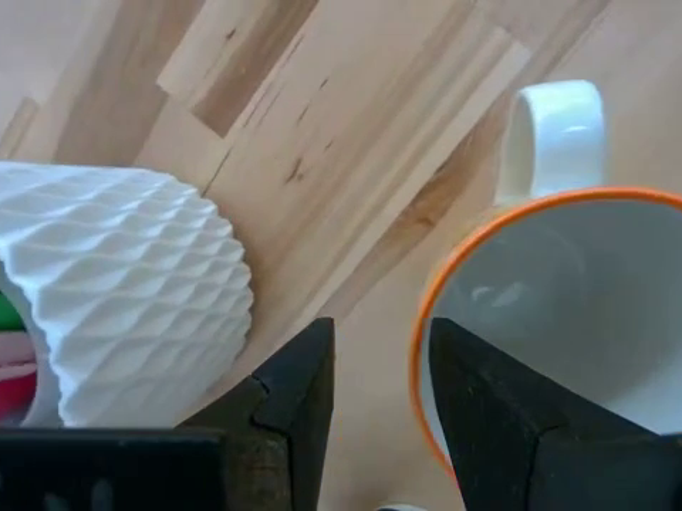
In the real scene, the white pen holder at pixel <130, 270> and the spot at pixel <560, 395> are separated by 4.9 inches, point to point.
The range from the camera to the white pen holder at pixel <130, 270> is 5.6 inches.
In this image, the depth of the spot at pixel <458, 216> is roughly 8.1 inches.
The estimated depth of the spot at pixel <47, 331> from the camera is 4.3 inches.
From the lens, the spot at pixel <392, 146> is about 8.1 inches away.
From the viewpoint of this photo, the spot at pixel <196, 246> is 7.2 inches away.
From where the picture was taken, the spot at pixel <560, 395> is about 2.7 inches away.
